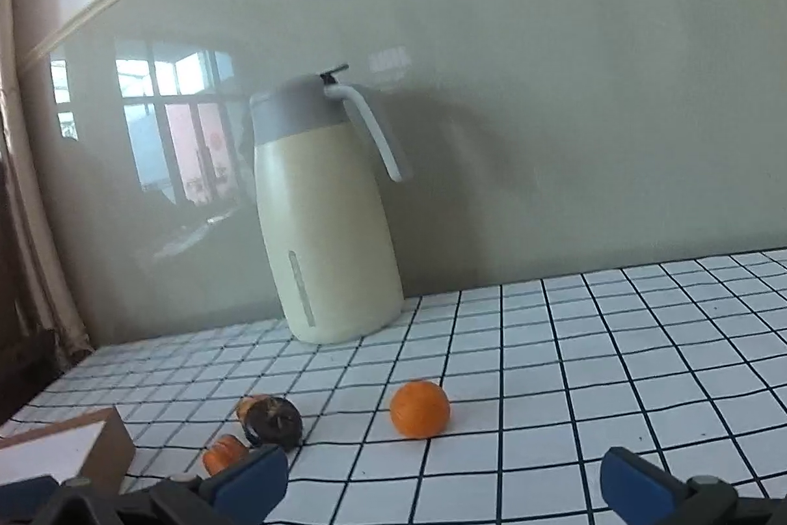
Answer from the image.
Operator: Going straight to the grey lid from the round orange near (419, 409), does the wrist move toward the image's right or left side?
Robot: left
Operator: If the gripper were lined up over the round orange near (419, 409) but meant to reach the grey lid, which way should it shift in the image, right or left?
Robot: left
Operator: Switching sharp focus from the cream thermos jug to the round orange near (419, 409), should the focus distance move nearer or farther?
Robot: nearer
